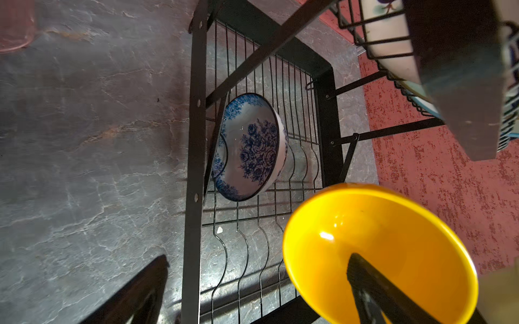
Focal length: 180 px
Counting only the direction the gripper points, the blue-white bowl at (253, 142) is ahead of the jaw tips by 16.3cm.
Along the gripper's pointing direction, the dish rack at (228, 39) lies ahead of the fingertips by 29.5cm.
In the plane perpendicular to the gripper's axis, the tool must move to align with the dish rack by 4.5cm left and 12.0cm up.
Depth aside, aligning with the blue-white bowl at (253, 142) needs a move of 0.3cm left and 0.0cm up.
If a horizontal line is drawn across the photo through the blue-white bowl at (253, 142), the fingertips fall below it.
